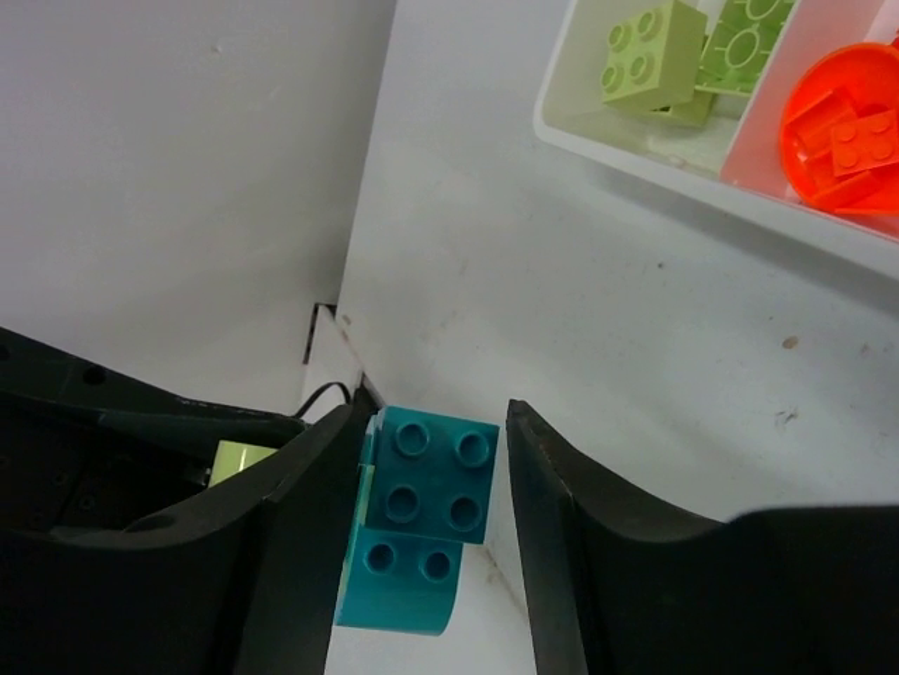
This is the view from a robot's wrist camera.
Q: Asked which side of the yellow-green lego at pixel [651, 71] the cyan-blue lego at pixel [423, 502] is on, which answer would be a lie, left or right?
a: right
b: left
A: a
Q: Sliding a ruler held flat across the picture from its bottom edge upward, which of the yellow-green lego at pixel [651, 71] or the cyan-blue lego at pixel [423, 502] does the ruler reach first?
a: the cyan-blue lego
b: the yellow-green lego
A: a
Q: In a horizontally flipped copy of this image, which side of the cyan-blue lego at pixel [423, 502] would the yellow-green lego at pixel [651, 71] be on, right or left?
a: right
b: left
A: b
